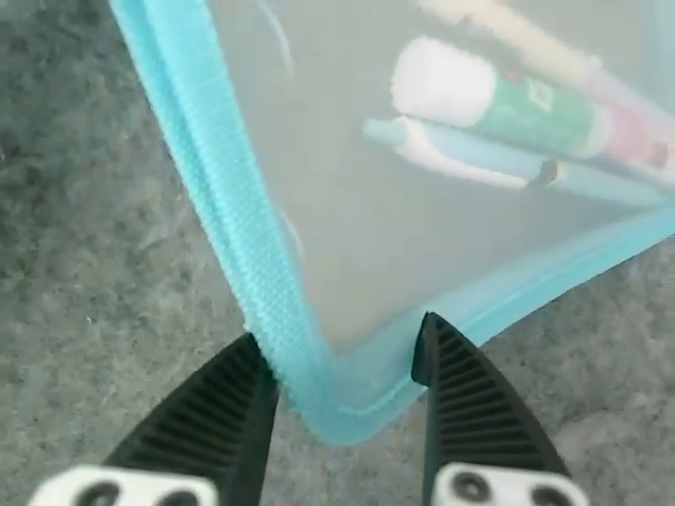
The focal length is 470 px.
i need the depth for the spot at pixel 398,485 20.4 centimetres.
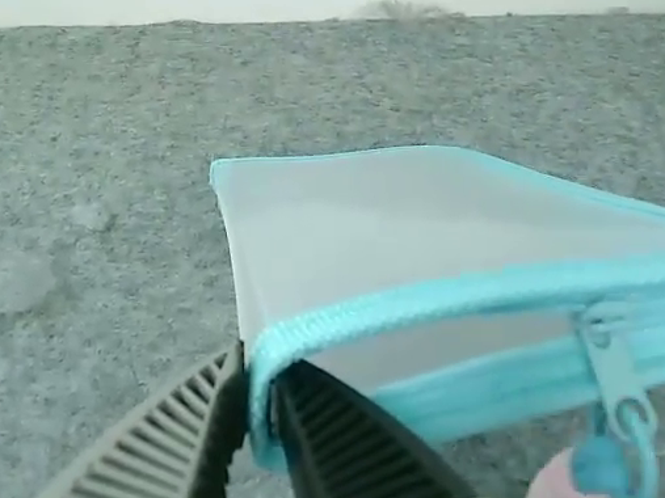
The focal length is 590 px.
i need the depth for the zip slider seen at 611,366 14.0 centimetres.
